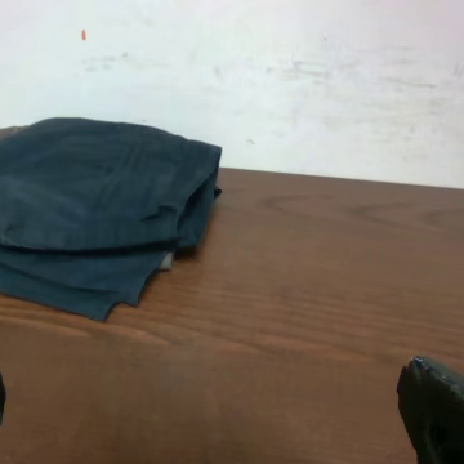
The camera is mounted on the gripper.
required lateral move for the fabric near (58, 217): Left.
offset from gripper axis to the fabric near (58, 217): Left: 13.3 cm and down: 8.5 cm.
